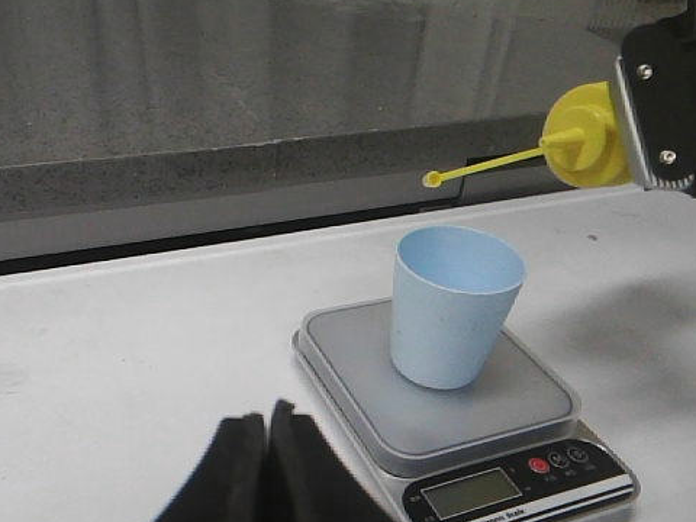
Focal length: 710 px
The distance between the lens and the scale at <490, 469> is 16 inches.
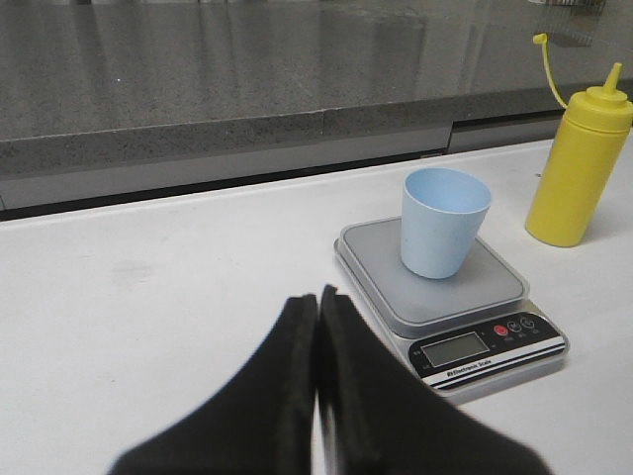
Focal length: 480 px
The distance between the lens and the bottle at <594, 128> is 19 inches.
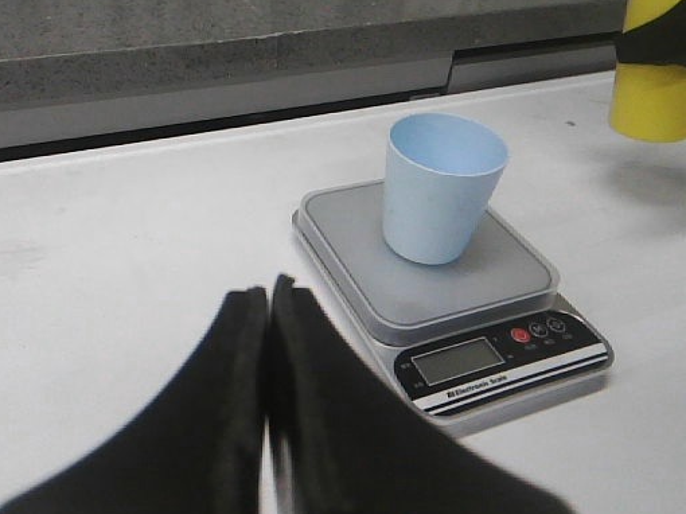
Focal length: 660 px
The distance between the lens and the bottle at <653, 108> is 20 inches.
